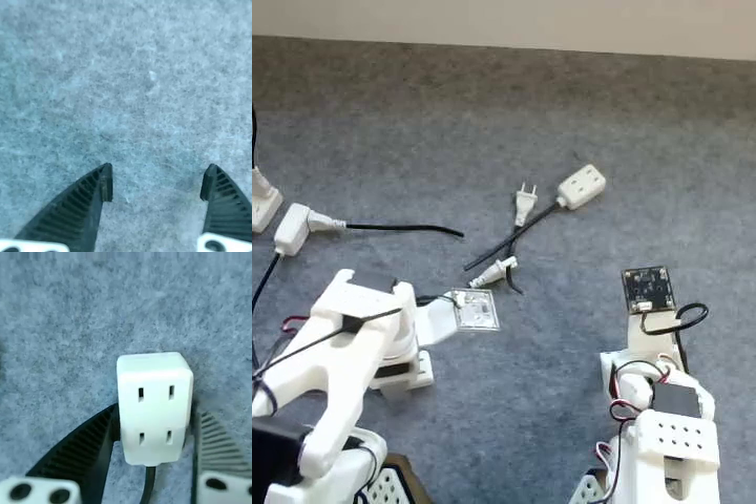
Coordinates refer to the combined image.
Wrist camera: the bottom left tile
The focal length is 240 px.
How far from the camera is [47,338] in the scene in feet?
0.322

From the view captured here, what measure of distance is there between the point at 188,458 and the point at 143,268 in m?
0.106

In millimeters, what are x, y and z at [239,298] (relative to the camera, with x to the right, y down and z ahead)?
(46, -32, 96)

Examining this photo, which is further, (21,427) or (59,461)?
(21,427)

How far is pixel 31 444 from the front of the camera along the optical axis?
0.408ft

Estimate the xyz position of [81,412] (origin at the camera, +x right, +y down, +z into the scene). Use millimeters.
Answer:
(-22, 17, 117)

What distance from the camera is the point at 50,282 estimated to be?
0.089 m

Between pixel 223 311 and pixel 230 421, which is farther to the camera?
pixel 230 421

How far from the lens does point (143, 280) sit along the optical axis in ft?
0.293

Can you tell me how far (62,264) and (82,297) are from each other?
0.041 feet

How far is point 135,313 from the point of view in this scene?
96mm

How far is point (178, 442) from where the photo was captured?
11.3 cm

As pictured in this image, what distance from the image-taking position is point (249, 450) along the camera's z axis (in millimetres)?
135

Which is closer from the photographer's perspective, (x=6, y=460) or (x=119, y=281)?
(x=119, y=281)

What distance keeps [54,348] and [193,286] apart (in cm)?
6.2

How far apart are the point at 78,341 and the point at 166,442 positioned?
62 millimetres

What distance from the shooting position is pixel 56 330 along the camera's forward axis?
0.318 ft
